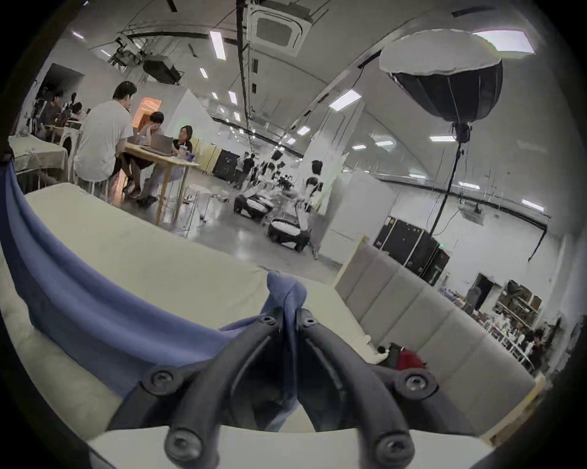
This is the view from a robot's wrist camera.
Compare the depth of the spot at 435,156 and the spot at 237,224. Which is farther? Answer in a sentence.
The spot at 435,156 is deeper.
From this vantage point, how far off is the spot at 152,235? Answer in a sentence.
That's 0.63 metres.
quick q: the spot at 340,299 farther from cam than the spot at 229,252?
No
